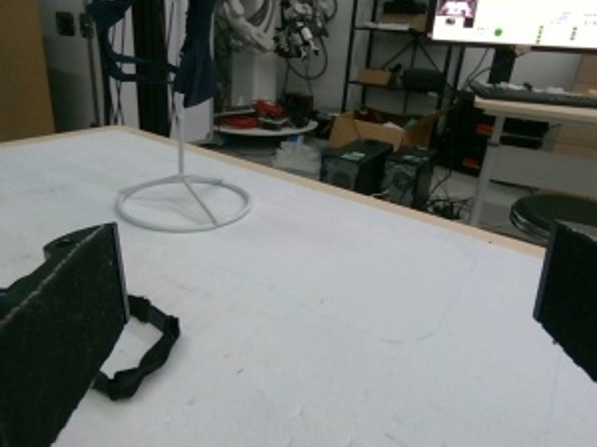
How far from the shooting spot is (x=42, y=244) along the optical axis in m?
0.352

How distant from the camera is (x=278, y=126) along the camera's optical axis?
10.021 feet

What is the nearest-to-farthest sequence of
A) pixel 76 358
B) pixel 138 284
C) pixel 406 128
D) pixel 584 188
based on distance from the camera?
pixel 76 358
pixel 138 284
pixel 584 188
pixel 406 128

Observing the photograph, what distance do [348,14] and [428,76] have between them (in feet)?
2.839

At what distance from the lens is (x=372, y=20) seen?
123.20 inches

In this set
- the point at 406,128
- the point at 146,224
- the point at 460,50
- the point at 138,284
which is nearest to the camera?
the point at 138,284

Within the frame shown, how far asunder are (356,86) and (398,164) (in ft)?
5.900

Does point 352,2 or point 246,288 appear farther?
point 352,2

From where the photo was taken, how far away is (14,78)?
5.930 ft

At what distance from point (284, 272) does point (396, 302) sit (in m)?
0.087

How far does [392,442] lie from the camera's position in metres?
0.210

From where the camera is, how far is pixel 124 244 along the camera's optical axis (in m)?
0.364

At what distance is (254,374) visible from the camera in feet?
0.793

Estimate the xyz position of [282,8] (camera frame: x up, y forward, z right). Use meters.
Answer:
(1.508, 3.025, -0.114)

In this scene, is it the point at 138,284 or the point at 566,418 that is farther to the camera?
the point at 138,284

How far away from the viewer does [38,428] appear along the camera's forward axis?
0.203ft

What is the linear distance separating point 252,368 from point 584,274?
201 mm

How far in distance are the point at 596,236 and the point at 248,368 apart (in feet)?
0.673

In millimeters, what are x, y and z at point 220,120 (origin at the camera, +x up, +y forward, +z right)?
(724, 3030, -550)

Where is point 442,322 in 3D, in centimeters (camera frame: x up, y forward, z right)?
(-6.7, 29.9, 9.7)

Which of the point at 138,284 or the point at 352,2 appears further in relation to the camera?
the point at 352,2

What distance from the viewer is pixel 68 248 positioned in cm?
7.4

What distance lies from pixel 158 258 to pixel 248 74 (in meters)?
3.022
